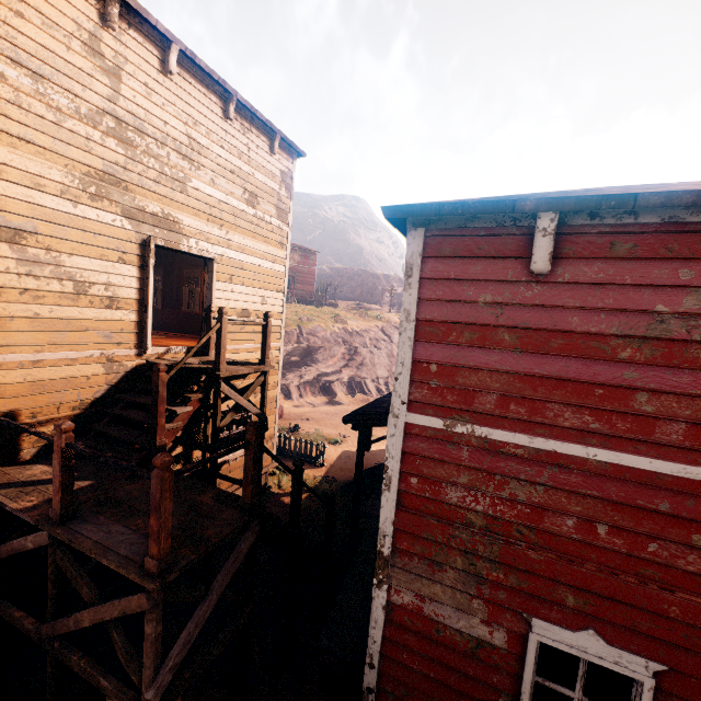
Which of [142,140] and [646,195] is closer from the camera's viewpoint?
[646,195]

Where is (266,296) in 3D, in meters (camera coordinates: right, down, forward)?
(-2.52, -1.63, 10.55)

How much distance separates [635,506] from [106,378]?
7.88 metres

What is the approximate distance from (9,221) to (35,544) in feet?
14.5

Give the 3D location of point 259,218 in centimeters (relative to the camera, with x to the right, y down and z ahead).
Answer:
(-257, -372, 987)

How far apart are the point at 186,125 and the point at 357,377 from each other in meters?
22.1

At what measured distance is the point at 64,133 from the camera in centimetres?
552

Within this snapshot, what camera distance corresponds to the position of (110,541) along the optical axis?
3.83 metres

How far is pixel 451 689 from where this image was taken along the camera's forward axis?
12.1ft

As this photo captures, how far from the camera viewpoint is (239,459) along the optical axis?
10258 mm

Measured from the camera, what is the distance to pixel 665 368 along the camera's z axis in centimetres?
286

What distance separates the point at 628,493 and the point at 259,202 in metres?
9.95

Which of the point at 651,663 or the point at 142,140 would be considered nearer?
the point at 651,663

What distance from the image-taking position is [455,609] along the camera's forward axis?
3641mm

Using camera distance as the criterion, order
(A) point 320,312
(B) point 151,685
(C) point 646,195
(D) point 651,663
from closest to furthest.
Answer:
(C) point 646,195 → (D) point 651,663 → (B) point 151,685 → (A) point 320,312

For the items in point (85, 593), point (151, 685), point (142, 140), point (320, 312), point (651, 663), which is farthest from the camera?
point (320, 312)

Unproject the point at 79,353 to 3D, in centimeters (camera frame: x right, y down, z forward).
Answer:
(-469, 5, 606)

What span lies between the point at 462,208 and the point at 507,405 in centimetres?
189

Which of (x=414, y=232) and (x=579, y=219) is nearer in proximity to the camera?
(x=579, y=219)

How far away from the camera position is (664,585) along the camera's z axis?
2.93 metres

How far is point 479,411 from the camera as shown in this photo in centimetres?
345

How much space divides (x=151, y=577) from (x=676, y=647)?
15.3 ft

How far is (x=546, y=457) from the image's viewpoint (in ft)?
10.6
